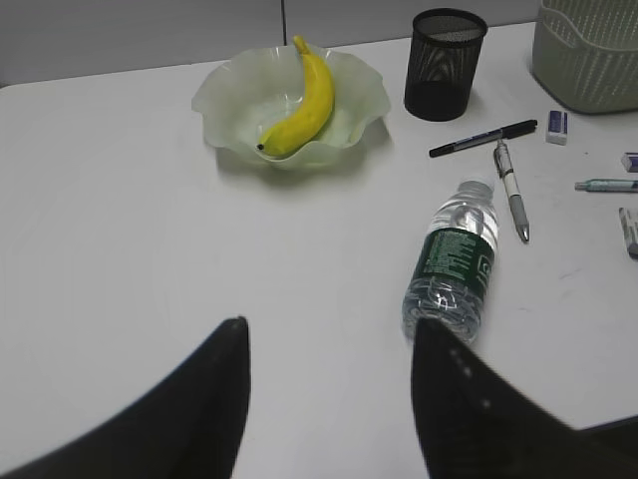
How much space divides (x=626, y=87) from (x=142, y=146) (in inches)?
21.70

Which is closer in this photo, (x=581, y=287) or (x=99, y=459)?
(x=99, y=459)

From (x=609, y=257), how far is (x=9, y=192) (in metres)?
0.593

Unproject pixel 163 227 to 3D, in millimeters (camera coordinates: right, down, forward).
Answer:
(-152, 6, 480)

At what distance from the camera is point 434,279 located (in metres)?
0.358

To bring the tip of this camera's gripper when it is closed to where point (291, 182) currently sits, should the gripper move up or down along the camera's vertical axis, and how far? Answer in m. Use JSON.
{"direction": "up", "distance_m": 0.076}

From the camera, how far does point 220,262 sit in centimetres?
44.8

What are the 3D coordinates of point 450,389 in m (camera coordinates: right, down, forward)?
(0.024, 0.031, 0.089)

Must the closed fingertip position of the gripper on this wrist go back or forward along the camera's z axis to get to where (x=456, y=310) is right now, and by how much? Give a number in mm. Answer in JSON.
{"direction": "forward", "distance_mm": 223}

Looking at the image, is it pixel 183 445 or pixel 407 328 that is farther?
pixel 407 328

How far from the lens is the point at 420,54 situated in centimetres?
55.0

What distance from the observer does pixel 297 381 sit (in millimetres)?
369

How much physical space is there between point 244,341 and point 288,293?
1.035 feet

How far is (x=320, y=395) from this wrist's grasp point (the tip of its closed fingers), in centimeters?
26.0

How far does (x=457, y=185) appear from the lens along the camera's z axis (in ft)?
1.685

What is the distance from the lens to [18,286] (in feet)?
1.421

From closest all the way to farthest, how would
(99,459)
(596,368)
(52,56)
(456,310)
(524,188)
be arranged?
(99,459) < (456,310) < (596,368) < (524,188) < (52,56)

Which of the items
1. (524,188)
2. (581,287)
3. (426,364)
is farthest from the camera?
(524,188)

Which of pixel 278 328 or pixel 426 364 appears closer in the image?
pixel 426 364

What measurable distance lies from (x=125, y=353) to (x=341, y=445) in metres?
0.182

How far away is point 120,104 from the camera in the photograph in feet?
2.051

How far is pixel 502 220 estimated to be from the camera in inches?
18.85

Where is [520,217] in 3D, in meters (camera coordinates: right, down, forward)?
(0.193, -0.003, 0.471)

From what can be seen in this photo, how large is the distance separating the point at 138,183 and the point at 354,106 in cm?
26.1

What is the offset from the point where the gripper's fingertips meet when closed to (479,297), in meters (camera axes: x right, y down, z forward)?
(0.112, 0.020, 0.233)

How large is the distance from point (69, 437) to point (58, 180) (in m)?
0.287

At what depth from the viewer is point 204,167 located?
1.772ft
